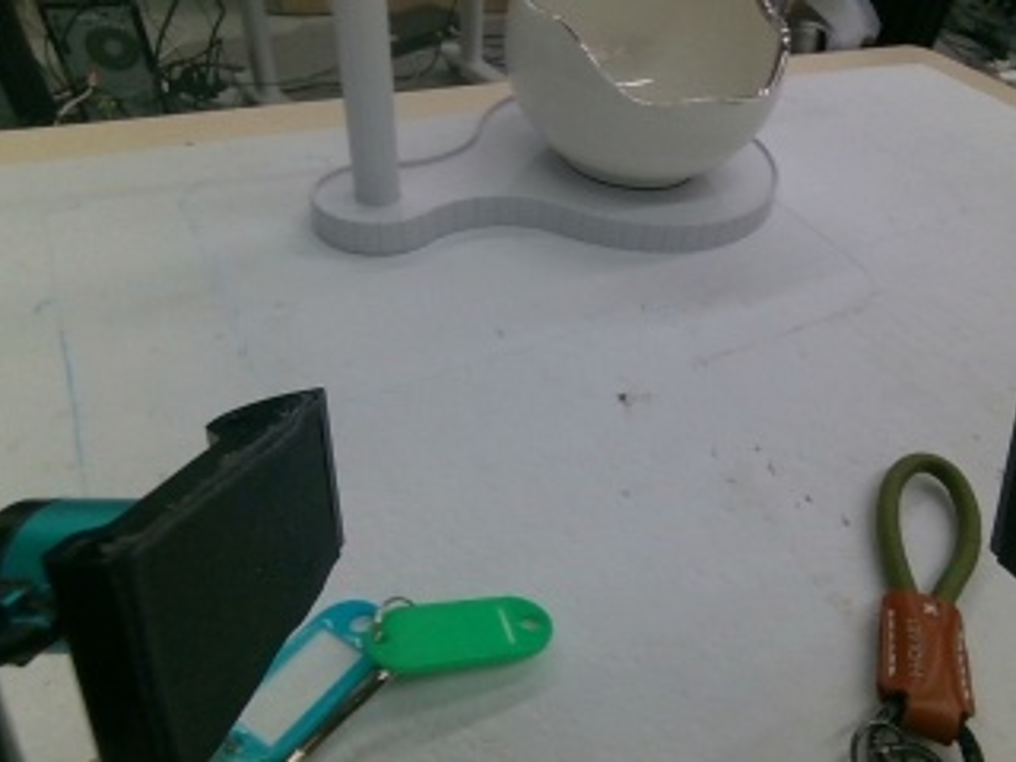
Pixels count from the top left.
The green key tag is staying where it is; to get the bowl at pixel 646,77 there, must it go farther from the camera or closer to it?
Closer

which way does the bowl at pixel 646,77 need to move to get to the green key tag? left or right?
Left

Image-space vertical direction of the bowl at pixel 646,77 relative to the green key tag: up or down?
Up

